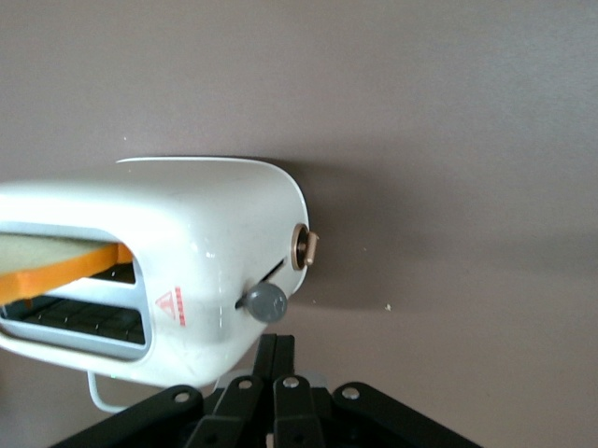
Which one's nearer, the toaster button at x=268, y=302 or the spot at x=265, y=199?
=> toaster button at x=268, y=302
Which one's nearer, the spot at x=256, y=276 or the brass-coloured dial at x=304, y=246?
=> spot at x=256, y=276
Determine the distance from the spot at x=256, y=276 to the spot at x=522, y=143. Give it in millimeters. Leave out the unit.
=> 223
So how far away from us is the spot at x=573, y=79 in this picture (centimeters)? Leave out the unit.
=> 25.3
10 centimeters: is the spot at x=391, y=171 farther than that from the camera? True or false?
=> True.
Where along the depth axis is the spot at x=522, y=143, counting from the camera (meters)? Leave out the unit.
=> 0.271
